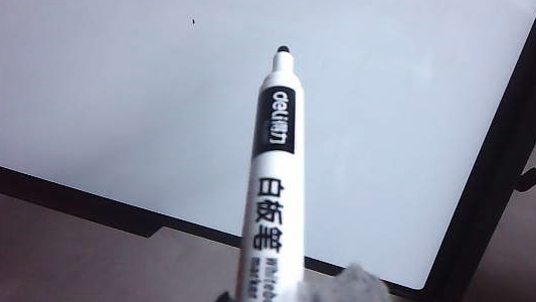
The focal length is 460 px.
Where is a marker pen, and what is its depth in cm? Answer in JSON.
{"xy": [271, 266], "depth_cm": 9.5}
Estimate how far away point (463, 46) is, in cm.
38.5
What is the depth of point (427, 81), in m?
0.404
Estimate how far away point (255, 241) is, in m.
0.100
